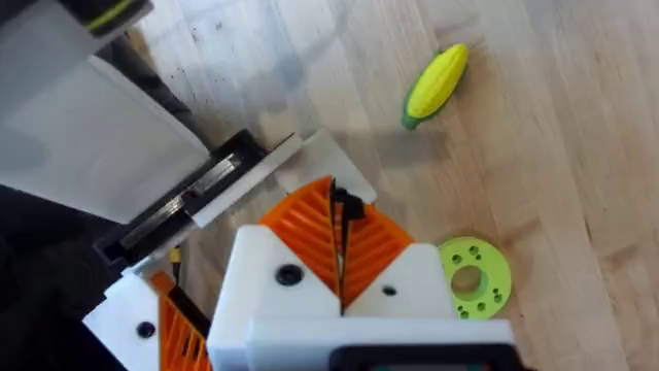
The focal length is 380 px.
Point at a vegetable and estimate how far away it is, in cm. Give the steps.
Position in the image: (435, 83)
Edge pixels: (405, 127), (464, 44)
Span in pixels = √((464 − 405)² + (127 − 44)²) = 102 px
Real span ≈ 9.4 cm
Distance = focal length × real span / span in pixels = 380 × 9.4 / 102 = 35.0 cm
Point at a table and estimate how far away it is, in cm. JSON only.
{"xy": [577, 155], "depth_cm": 38.7}
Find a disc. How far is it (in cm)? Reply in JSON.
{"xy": [474, 277], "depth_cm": 39.8}
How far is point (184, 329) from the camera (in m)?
0.222
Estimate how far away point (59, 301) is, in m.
0.389
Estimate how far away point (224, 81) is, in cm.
37.8
